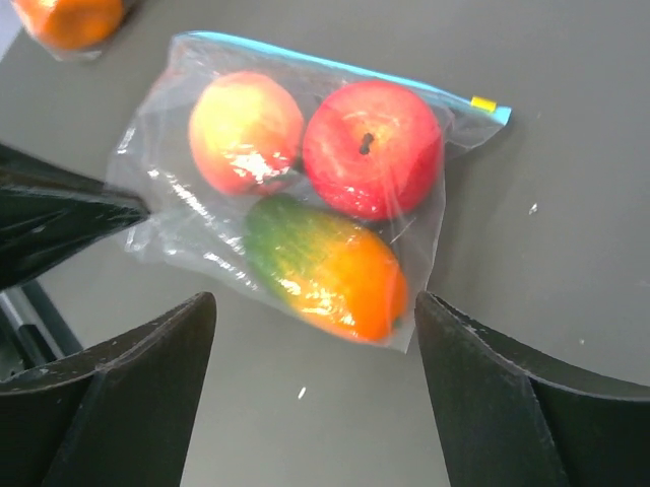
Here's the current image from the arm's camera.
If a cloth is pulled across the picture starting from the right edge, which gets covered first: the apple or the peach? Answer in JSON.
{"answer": "the apple"}
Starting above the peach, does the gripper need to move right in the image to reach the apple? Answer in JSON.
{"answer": "yes"}
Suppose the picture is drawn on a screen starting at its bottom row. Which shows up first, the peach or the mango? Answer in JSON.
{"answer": "the mango"}
